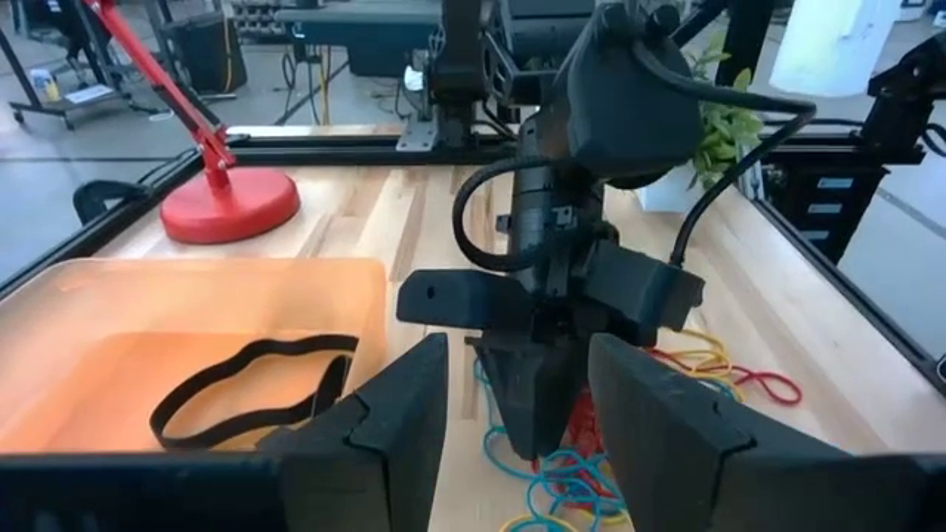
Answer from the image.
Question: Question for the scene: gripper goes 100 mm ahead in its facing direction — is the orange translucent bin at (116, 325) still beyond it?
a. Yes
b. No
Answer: a

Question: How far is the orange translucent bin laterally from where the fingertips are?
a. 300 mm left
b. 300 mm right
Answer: a

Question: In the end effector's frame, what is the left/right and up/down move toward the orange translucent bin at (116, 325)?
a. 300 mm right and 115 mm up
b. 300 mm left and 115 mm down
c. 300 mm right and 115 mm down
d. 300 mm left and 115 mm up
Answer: b

